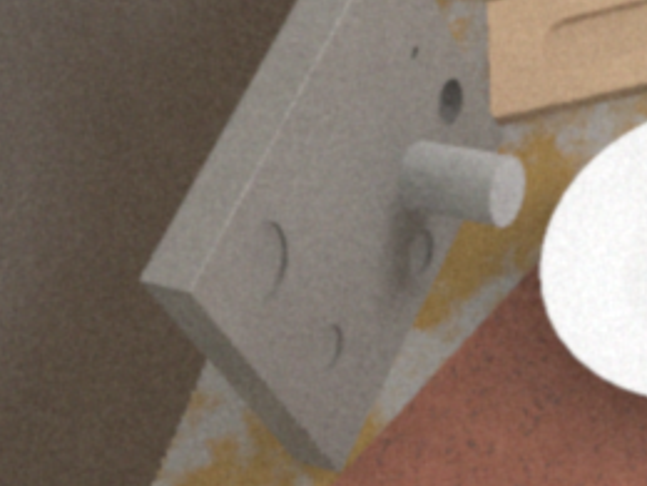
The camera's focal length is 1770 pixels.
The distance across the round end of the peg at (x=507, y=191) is 4 centimeters.
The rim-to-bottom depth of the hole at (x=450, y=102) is 1 centimeter.
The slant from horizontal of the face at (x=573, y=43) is 0°.
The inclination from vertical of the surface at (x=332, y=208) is 0°.
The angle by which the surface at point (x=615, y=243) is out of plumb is 66°.
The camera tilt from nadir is 42°.
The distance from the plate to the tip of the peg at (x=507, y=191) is 5 centimeters.
